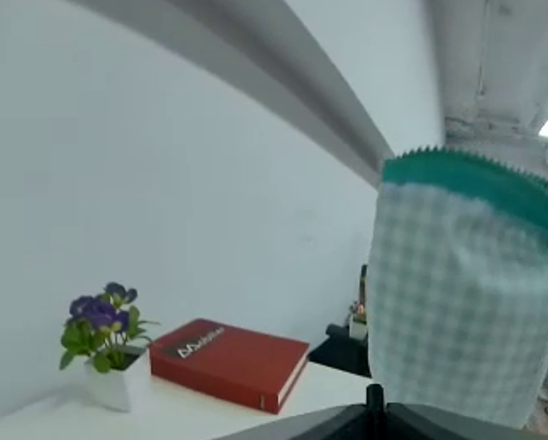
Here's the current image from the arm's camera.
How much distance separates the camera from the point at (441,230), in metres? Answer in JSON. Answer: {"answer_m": 0.087}
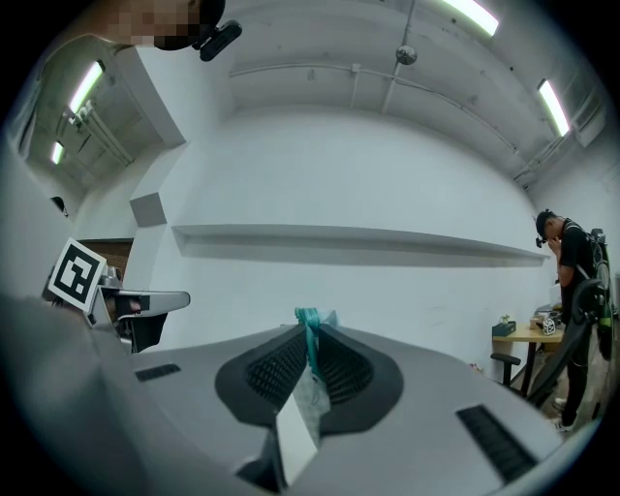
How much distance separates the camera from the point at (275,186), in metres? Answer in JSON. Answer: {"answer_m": 0.770}
